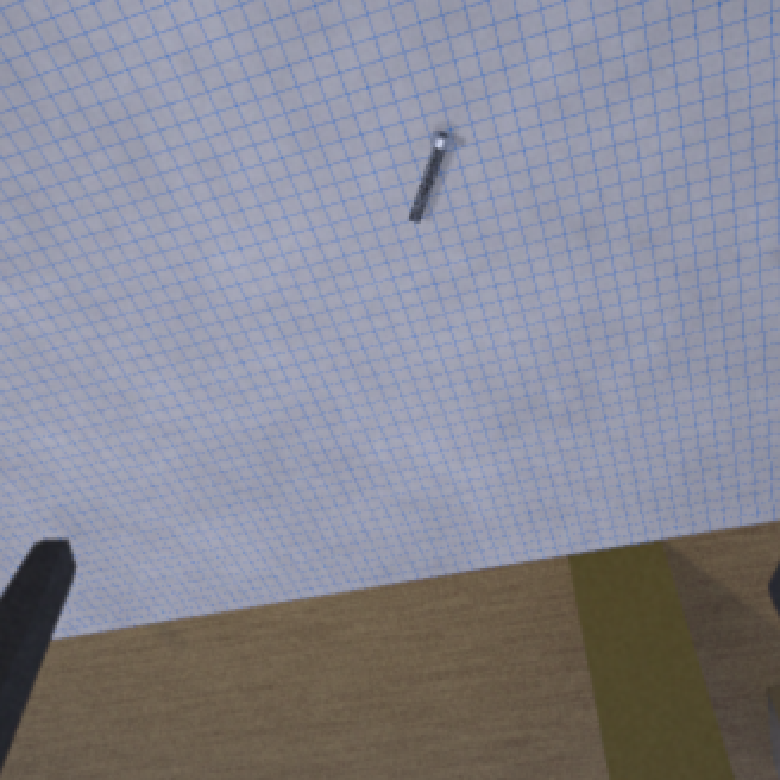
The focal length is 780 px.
- the bolt from gripper fingertips: 23 centimeters
